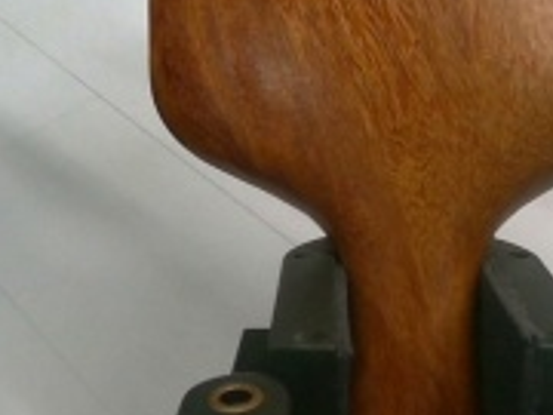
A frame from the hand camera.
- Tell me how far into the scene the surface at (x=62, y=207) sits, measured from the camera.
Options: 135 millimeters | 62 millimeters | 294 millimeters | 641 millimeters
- 294 millimeters
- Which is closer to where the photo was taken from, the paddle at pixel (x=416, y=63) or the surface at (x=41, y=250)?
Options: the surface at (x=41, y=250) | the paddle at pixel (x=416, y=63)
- the paddle at pixel (x=416, y=63)
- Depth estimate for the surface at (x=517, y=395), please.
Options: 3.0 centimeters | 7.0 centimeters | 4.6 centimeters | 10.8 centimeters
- 7.0 centimeters
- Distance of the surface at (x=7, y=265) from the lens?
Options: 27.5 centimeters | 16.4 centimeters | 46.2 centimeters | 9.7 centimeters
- 27.5 centimeters
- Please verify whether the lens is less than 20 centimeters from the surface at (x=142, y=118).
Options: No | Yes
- No
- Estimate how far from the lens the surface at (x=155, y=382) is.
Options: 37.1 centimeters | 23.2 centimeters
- 23.2 centimeters
